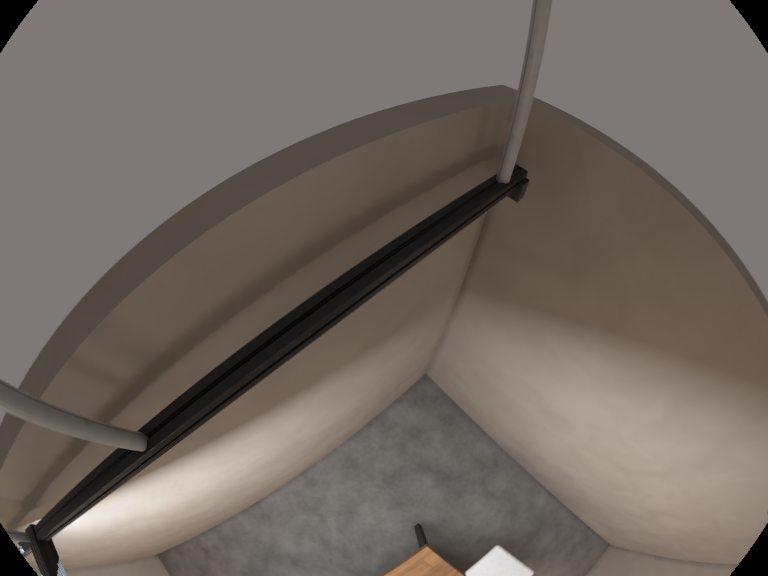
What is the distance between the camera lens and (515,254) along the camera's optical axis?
896mm

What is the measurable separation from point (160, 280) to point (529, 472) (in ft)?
10.264

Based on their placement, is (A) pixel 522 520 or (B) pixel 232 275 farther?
(A) pixel 522 520

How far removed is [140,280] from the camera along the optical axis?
247mm

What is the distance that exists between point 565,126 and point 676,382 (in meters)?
0.895

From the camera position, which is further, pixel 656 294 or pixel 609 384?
pixel 609 384

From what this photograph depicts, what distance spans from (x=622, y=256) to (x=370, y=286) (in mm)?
695

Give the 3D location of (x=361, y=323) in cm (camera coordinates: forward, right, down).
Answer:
(77.8, -6.5, 10.3)

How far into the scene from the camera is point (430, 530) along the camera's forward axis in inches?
71.94

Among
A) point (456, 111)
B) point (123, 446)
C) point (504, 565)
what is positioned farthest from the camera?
point (504, 565)

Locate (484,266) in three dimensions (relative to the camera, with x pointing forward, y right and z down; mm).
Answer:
(1077, 419, -90)

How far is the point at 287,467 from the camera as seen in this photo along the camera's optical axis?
5.120 feet

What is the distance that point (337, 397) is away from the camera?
1129 millimetres

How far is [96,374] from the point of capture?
234 mm

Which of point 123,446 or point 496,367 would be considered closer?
point 123,446

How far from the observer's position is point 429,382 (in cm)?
267.0

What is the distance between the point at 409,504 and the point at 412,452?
54.8 cm

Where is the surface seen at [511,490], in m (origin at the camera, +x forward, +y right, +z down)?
(1.973, 1.278, 2.029)

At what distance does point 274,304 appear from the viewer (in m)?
0.464

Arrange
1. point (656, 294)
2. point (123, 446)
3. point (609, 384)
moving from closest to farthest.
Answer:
1. point (123, 446)
2. point (656, 294)
3. point (609, 384)

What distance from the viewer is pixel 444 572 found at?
1.124 m

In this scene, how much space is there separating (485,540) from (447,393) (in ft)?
5.526

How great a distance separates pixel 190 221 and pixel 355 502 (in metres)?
2.749
